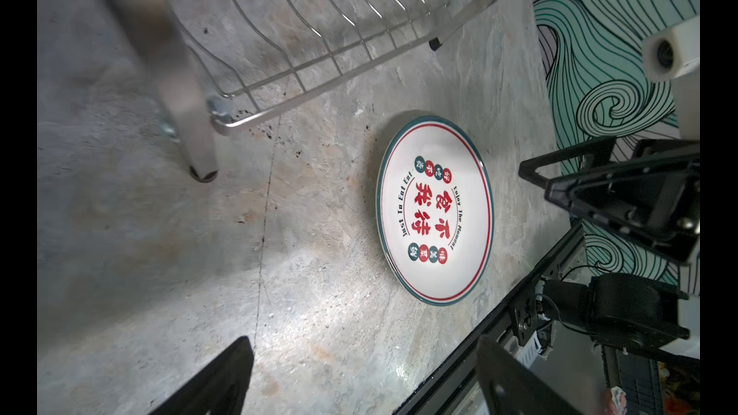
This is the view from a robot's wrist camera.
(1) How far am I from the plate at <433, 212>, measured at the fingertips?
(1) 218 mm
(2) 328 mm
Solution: (1)
